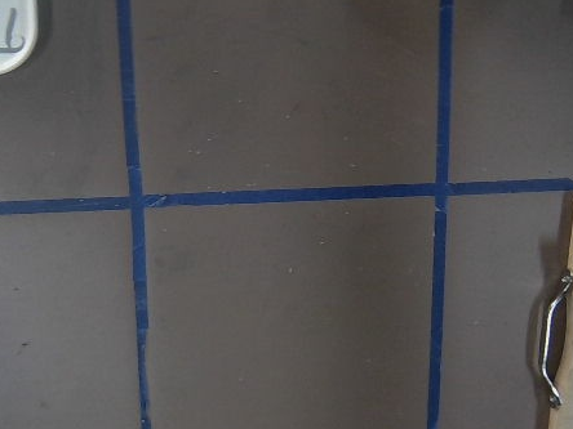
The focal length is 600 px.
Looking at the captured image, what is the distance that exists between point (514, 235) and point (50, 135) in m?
0.370

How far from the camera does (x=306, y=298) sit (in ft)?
1.582

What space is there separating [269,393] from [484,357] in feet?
0.597

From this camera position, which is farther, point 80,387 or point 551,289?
point 551,289

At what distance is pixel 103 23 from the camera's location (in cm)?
43.2

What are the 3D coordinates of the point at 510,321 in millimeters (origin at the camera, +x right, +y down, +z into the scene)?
(184, 89, 508)

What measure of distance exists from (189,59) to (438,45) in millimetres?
187

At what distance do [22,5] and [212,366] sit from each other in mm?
308

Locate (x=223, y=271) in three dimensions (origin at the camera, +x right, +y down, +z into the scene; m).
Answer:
(-0.049, 0.045, 0.470)

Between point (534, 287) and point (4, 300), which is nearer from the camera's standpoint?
point (4, 300)

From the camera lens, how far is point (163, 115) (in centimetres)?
44.7

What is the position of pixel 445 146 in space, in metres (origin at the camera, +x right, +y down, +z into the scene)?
(0.123, -0.053, 0.479)

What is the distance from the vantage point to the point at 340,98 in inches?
18.21

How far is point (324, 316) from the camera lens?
48.6cm

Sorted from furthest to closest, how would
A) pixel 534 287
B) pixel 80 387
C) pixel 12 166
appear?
pixel 534 287 → pixel 80 387 → pixel 12 166

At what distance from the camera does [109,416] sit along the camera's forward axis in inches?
18.71

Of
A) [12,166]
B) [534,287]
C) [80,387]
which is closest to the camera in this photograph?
[12,166]

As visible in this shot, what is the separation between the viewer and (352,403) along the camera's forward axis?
501mm

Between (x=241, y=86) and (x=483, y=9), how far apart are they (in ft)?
0.623

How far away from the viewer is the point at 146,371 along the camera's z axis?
0.474 metres

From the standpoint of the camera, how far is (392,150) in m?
0.474

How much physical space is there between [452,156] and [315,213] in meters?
0.115

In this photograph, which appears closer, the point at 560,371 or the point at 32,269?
the point at 32,269
